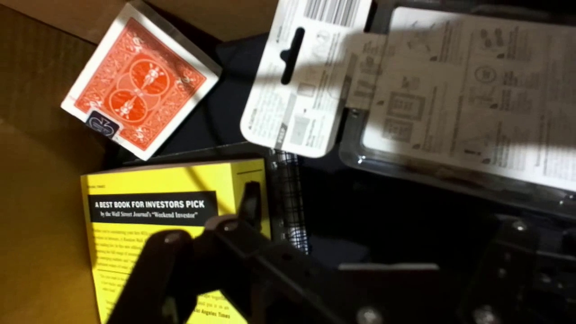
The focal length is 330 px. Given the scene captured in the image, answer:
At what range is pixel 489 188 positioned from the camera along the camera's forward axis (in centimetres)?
15.3

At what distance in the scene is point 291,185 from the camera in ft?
0.627

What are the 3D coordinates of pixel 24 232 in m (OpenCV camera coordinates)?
(-0.164, 0.044, 0.204)

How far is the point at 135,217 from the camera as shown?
0.214 metres

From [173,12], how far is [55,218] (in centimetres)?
15.8

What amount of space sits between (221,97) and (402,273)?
0.570 ft

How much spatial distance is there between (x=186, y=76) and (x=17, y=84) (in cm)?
10.2

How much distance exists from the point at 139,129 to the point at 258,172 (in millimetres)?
105

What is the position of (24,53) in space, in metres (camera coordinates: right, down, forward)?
(-0.169, -0.069, 0.210)

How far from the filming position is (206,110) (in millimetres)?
232

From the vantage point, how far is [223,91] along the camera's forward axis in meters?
0.229

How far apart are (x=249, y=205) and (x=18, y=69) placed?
0.610 feet

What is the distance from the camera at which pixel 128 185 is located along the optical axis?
0.702 ft

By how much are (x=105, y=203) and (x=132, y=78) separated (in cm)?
8.8

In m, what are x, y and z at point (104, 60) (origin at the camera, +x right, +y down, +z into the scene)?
(-0.117, -0.064, 0.208)

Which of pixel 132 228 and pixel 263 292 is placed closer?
pixel 263 292

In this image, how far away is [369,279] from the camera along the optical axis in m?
0.091

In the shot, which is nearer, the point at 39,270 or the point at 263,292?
the point at 263,292

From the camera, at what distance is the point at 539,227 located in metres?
0.149

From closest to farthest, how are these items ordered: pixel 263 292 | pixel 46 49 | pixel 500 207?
pixel 263 292, pixel 500 207, pixel 46 49

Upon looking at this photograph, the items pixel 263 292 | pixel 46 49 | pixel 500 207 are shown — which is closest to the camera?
pixel 263 292

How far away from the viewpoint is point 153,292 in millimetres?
84
